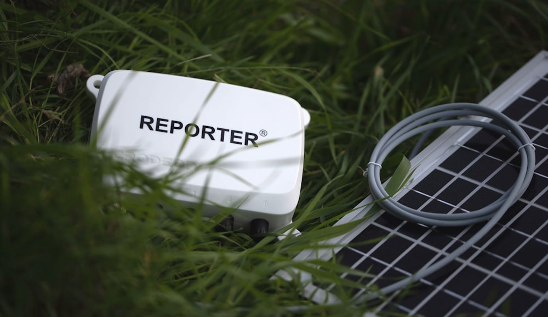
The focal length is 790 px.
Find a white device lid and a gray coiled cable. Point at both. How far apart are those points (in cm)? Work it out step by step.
White device lid: at (209, 136), depth ≈ 61.3 cm
Gray coiled cable: at (449, 220), depth ≈ 59.3 cm
Offset in the image plane ≈ 19.3 cm
Depth offset = 61.3 − 59.3 = 2.0 cm
Total distance = √(offset in the image plane² + depth offset²) = √(19.3² + 2.0²) = 19.4 cm
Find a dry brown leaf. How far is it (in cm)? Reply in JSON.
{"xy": [69, 77], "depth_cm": 70.0}
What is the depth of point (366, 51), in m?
0.88
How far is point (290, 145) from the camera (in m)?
0.62
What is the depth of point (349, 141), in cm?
75.8
